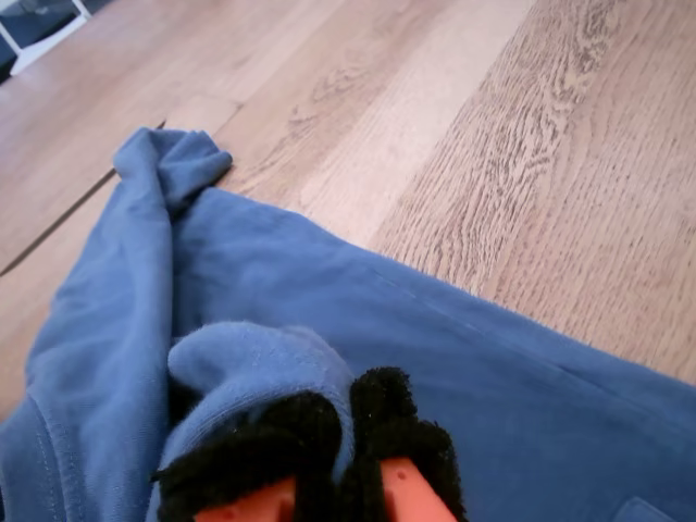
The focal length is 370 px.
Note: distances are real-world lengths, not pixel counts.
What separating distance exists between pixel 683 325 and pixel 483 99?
0.161 metres

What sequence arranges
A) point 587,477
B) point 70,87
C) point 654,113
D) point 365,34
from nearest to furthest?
point 587,477
point 654,113
point 365,34
point 70,87

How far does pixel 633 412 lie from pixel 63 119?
1.866ft

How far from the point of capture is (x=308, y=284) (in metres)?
0.193

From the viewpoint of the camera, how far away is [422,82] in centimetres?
26.0

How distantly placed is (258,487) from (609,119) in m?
0.236

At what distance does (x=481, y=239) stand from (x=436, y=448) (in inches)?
4.85

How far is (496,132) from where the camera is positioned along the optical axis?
0.213m

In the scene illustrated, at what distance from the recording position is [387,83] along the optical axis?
0.273m

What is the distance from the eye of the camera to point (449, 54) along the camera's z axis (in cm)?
26.7

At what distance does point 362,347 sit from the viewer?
166 millimetres

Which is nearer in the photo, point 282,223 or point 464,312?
point 464,312

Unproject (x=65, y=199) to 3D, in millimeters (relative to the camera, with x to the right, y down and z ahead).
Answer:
(-228, -55, 336)

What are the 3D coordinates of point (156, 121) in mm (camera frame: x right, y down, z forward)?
(-159, -136, 364)

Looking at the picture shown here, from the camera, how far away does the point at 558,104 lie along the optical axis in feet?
0.687

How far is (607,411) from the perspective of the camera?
0.410 feet

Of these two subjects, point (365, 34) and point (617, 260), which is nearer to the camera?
point (617, 260)

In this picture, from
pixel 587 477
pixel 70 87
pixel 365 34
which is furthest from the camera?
pixel 70 87

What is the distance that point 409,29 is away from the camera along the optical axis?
0.990ft

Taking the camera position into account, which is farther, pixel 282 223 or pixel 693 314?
pixel 282 223

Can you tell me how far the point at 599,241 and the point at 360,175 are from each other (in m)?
0.127

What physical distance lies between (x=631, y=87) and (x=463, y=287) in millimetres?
153

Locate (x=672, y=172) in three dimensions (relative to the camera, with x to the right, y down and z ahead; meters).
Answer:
(0.162, -0.040, 0.165)
